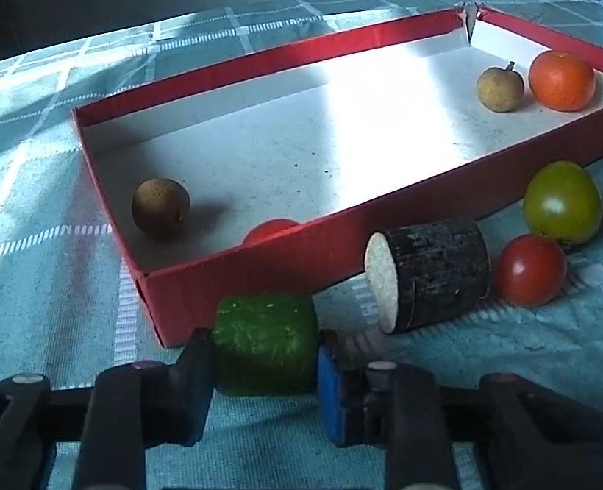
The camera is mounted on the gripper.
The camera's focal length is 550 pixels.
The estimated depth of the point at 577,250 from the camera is 20.9 cm.
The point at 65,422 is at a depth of 9.1 cm.
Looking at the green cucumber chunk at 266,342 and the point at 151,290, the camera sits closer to the green cucumber chunk at 266,342.
